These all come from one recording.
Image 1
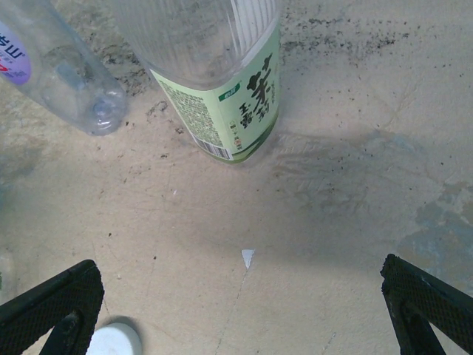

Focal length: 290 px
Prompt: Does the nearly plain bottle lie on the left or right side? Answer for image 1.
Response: left

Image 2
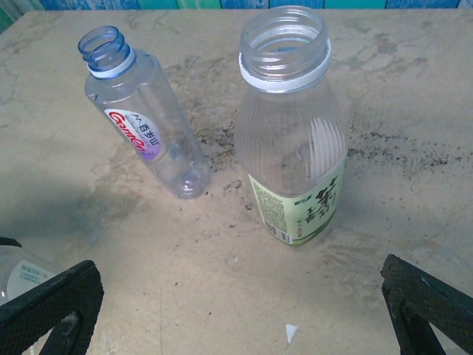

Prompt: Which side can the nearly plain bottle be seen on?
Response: left

